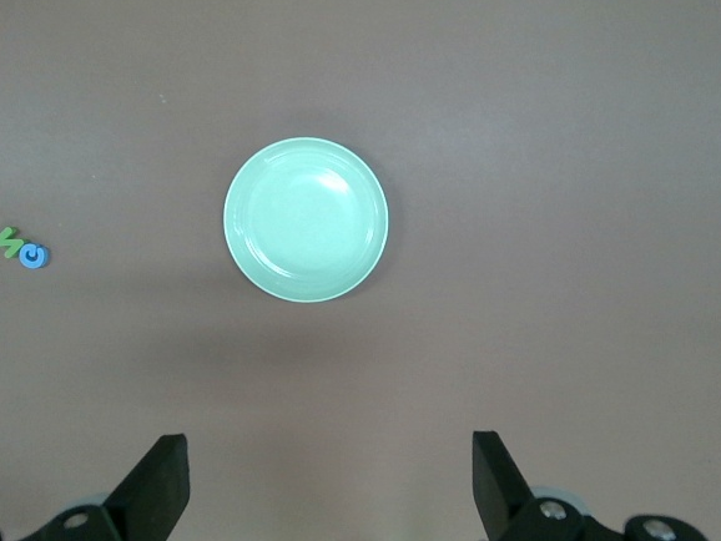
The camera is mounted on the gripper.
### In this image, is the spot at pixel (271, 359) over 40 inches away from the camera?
no

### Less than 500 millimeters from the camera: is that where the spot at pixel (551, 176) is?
no

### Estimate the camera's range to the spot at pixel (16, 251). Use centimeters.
around 61.0 centimeters

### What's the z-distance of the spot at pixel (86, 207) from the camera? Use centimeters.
around 60.5 centimeters

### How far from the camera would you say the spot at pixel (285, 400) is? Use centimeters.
around 64.1 centimeters

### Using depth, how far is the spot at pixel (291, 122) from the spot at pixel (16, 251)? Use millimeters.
around 387 millimeters

